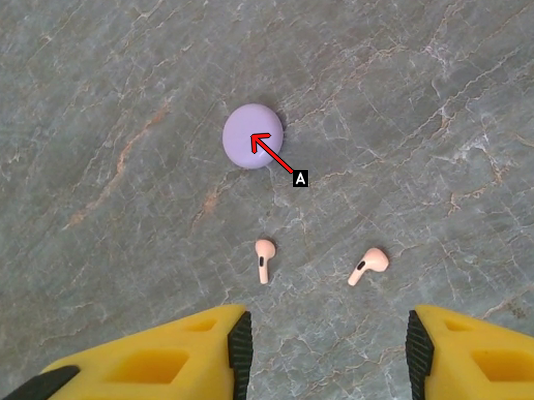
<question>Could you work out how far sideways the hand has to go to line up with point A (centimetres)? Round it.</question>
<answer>Best guess: 6cm left.</answer>
